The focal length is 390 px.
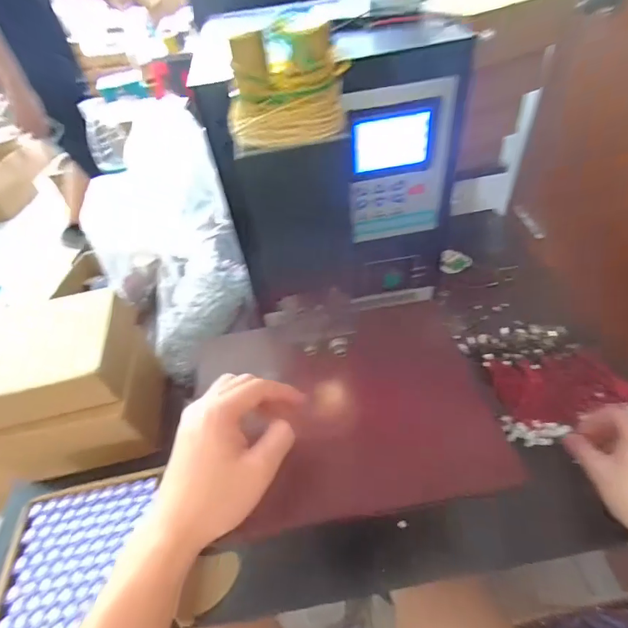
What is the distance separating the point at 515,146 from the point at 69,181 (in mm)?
2481

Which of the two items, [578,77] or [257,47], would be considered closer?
[257,47]

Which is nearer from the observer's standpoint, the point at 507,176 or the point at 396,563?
the point at 396,563

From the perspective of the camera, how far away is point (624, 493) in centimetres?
35.1

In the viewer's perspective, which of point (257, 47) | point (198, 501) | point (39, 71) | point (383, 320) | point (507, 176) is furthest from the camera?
point (39, 71)

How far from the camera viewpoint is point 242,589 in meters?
0.389

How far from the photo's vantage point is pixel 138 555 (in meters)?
0.246

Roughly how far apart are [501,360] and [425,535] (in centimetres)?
24.0

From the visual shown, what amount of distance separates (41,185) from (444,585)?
111.28 inches

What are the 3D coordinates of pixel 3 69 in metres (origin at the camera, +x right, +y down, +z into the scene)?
(-0.922, -0.728, 1.166)

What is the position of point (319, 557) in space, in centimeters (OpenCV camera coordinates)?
(0.5, 25.2, 40.5)

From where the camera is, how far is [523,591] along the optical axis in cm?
88.9

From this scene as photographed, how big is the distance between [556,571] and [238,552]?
34.47 inches

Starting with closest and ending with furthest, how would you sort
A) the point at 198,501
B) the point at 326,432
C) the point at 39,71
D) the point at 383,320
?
1. the point at 198,501
2. the point at 326,432
3. the point at 383,320
4. the point at 39,71

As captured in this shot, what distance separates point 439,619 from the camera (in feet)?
1.464

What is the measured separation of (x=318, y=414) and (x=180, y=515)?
153mm

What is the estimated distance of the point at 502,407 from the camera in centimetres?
47.9

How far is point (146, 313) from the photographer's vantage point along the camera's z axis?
58.9 centimetres

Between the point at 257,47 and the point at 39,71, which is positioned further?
the point at 39,71

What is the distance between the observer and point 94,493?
0.416 metres

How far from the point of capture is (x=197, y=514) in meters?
0.254

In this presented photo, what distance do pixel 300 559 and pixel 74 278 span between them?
114.8cm

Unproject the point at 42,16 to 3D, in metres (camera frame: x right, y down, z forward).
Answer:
(-0.909, -0.996, 1.314)
